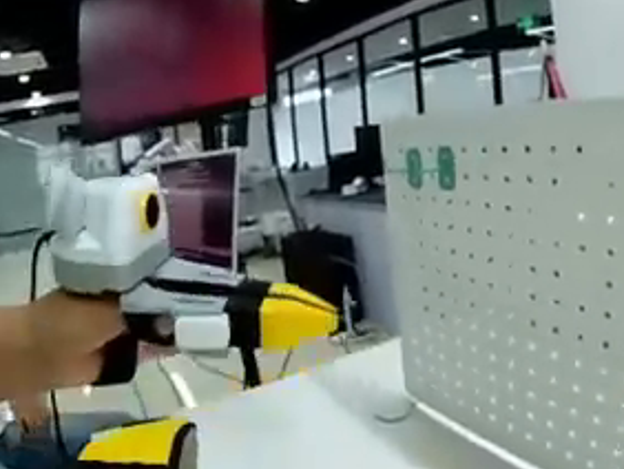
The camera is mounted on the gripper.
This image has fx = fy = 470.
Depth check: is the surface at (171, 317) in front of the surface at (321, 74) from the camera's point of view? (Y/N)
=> Y
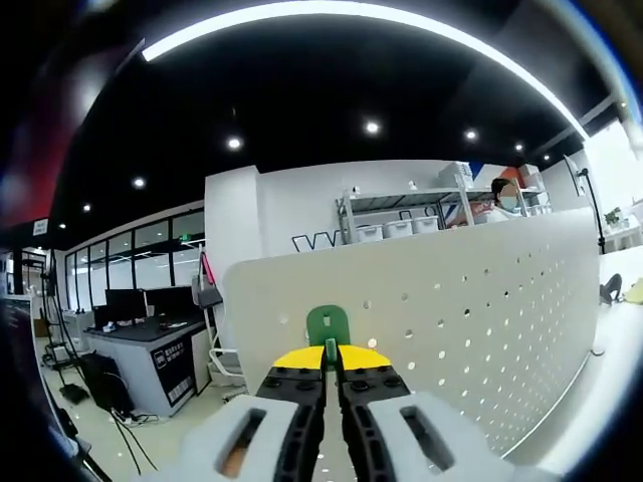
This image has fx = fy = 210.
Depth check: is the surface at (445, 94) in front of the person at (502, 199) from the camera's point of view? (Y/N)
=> N
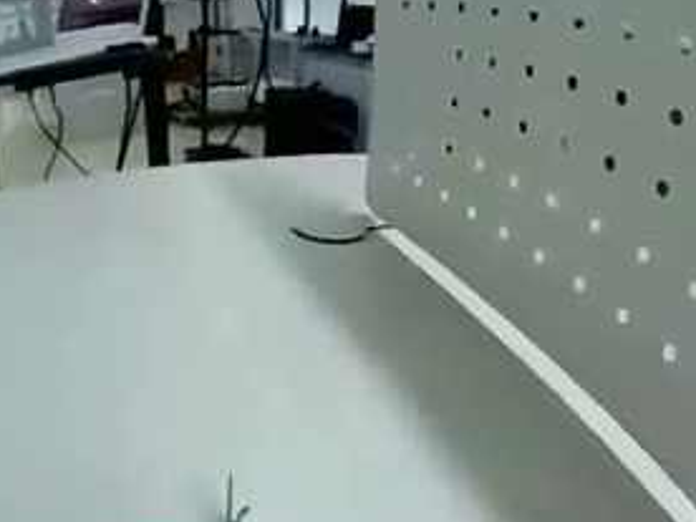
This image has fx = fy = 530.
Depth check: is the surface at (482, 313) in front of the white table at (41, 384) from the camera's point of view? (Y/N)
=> N
